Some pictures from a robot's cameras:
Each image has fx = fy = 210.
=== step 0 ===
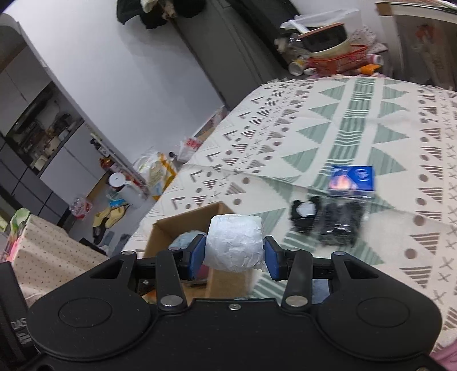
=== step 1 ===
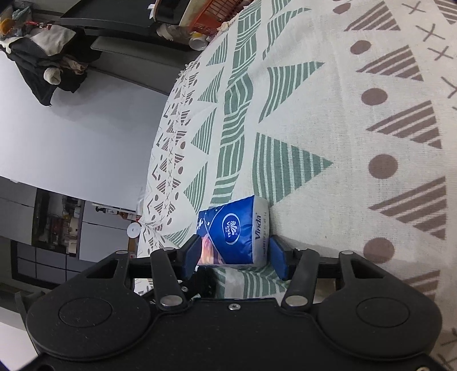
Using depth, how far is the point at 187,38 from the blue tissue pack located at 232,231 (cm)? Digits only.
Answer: 67.1
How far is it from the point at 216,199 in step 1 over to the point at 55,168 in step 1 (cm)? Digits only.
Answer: 138.6
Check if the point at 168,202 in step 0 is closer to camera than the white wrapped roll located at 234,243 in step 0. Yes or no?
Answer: no
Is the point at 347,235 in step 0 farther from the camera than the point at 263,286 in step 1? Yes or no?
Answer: yes
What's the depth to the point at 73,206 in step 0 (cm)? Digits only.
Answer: 186.7
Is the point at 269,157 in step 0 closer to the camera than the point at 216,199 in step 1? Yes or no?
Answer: no
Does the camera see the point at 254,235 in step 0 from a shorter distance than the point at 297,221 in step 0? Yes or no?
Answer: yes
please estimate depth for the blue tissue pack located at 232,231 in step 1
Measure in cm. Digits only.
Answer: 13.4
